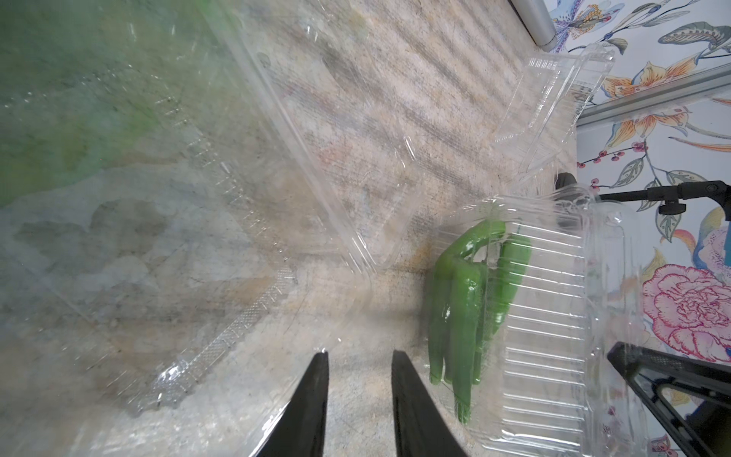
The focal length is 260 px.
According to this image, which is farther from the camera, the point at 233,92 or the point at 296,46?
the point at 296,46

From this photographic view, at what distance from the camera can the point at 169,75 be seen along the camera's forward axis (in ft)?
0.44

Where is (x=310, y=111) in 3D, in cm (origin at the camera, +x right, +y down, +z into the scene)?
(-3.7, -7.4, 18.3)

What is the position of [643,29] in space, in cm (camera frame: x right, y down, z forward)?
(49.4, -31.7, 44.8)

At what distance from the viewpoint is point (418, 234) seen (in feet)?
0.81

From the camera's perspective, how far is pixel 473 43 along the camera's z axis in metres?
0.33

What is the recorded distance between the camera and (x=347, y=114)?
203 mm

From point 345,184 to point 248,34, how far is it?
0.11 metres

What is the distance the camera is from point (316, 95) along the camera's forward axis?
0.19m

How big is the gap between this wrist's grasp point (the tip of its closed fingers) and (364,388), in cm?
12.6

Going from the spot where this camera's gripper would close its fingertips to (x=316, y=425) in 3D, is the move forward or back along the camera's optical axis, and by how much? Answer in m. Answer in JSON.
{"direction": "back", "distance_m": 0.023}

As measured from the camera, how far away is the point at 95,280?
0.376ft

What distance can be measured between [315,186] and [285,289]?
0.07m

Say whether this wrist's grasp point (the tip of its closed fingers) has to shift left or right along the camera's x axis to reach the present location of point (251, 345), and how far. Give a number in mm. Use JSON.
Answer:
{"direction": "left", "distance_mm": 66}

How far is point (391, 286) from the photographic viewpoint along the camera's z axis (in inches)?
8.76

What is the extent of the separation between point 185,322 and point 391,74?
0.24m

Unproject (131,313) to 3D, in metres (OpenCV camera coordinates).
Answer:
(-0.109, 0.040, 0.121)

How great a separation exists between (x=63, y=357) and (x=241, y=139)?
0.12 m

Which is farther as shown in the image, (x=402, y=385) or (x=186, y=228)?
(x=186, y=228)

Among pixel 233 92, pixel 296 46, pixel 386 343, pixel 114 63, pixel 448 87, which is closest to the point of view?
pixel 114 63

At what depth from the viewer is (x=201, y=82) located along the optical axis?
0.14m

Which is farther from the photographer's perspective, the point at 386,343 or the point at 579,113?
the point at 579,113

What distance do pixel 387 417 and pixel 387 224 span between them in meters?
0.15

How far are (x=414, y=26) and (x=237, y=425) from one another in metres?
0.34

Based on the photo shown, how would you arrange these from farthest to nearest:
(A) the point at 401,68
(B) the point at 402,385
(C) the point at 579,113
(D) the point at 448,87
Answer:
(C) the point at 579,113, (D) the point at 448,87, (A) the point at 401,68, (B) the point at 402,385

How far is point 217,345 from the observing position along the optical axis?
142mm

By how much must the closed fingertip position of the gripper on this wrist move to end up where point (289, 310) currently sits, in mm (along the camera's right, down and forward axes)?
(-48, 3, 72)
